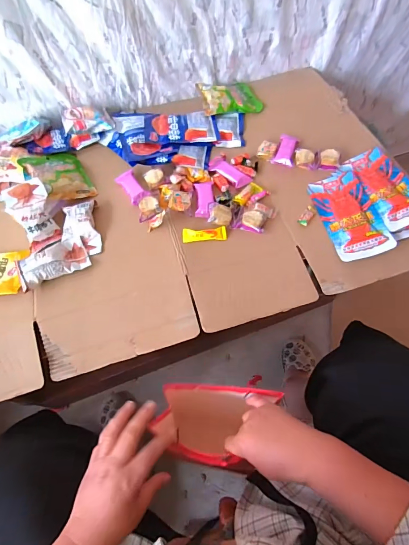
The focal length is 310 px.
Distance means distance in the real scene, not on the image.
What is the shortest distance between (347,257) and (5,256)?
0.663m

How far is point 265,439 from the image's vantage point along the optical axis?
402mm

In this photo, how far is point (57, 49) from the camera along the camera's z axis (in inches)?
26.53

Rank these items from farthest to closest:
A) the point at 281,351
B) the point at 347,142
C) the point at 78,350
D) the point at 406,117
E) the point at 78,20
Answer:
the point at 406,117 → the point at 281,351 → the point at 347,142 → the point at 78,20 → the point at 78,350

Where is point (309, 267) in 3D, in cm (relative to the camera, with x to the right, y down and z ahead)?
(19.7, -1.0, 59.0)

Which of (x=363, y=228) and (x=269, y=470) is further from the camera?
(x=363, y=228)

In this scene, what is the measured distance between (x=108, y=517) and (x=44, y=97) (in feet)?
2.745

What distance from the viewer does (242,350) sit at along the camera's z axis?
3.184ft

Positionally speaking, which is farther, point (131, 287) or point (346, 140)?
point (346, 140)

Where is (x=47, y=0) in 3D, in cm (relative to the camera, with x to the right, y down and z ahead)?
(-30.1, -52.3, 60.4)

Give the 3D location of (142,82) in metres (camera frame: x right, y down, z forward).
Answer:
(-0.153, -0.467, 0.771)

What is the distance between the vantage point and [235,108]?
78.4cm

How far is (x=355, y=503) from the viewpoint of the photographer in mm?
333

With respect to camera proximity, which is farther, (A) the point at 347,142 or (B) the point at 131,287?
(A) the point at 347,142

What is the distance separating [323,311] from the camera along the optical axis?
1046mm

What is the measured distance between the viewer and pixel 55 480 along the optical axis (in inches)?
19.89

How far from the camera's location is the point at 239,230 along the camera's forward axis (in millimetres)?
632

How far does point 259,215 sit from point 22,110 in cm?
61.9

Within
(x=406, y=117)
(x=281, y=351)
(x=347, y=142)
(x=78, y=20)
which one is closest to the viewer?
(x=78, y=20)

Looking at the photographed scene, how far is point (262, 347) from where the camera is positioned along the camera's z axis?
951 millimetres

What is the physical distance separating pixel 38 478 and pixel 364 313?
91.4 cm

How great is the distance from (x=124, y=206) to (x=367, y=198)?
49.2 cm

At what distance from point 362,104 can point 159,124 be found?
2.323ft
